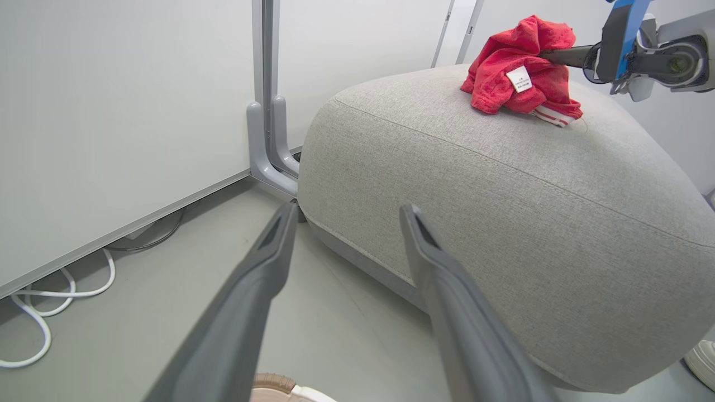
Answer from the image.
The distance from the camera to the surface at (419, 224) is 91 millimetres.
Of the two, the surface at (451, 72) and the surface at (191, 109), the one nearest the camera is the surface at (191, 109).
From the viewpoint of this photo, the surface at (371, 98) is 404 millimetres away.
